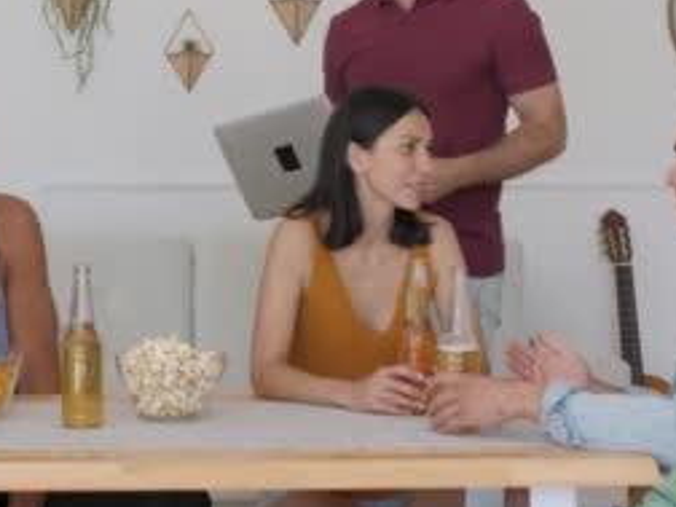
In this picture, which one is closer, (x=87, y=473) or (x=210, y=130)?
(x=87, y=473)

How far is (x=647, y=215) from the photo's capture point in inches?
232

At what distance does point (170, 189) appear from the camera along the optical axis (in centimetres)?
576

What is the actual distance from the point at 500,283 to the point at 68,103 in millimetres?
1903

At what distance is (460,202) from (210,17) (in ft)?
5.92

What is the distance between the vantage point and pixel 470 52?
4131mm

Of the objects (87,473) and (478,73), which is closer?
(87,473)

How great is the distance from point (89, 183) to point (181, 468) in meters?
3.13

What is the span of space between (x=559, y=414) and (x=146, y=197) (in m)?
3.03

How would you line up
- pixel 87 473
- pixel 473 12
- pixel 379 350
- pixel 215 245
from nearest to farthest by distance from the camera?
pixel 87 473, pixel 379 350, pixel 473 12, pixel 215 245

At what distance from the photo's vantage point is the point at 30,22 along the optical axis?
5.74m

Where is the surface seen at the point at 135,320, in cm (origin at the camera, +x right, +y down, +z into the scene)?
(-47, 15, 522)

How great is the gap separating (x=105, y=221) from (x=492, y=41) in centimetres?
186

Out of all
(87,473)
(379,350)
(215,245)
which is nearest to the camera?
(87,473)

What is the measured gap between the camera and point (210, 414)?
310cm

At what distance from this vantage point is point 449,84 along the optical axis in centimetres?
414

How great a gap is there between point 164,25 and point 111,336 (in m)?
0.94

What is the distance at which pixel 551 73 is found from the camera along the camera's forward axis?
165 inches

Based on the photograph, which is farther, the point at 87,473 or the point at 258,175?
the point at 258,175

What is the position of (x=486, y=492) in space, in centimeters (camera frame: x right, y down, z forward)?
(22, 35, 331)

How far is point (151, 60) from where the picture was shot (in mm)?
5752

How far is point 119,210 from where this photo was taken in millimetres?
5756

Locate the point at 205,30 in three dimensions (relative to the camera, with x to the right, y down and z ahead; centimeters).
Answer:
(-34, -57, 575)
